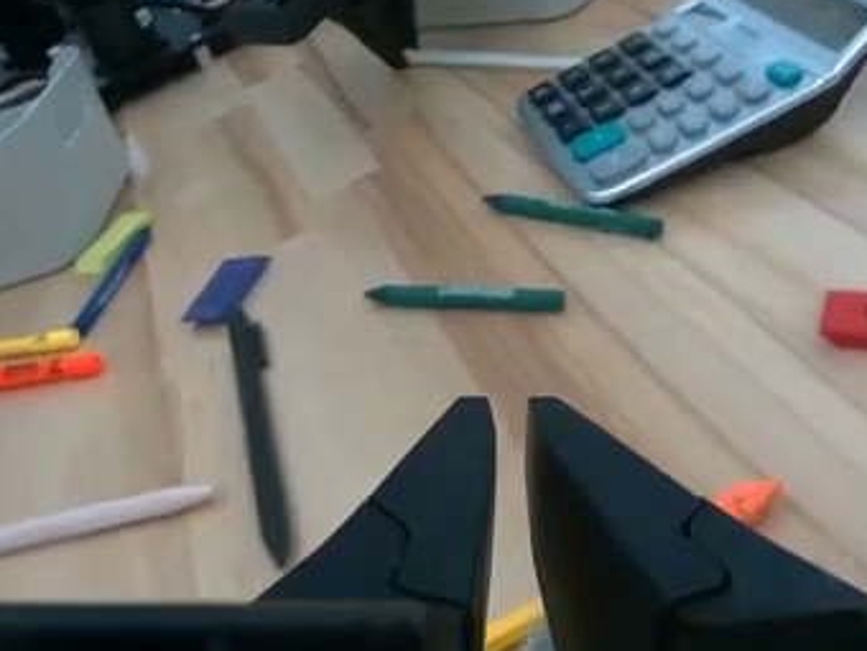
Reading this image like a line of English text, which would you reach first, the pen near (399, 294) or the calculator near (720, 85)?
the pen

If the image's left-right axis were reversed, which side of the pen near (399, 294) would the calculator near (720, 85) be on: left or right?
left

